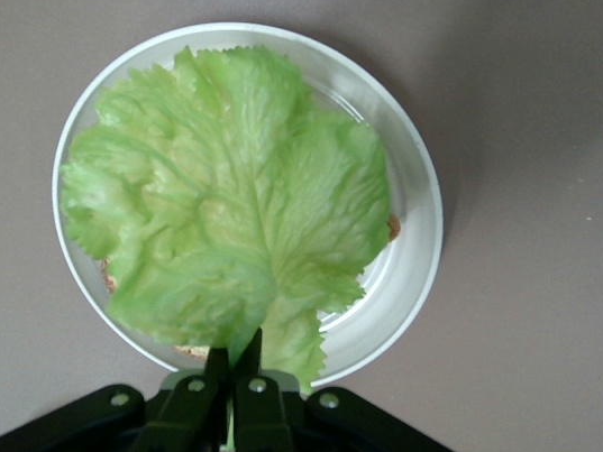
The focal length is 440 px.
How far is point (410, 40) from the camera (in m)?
0.20
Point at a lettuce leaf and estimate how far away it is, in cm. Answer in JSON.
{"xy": [227, 200], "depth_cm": 13.7}
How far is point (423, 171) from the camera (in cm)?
19.6
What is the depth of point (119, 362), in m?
0.30
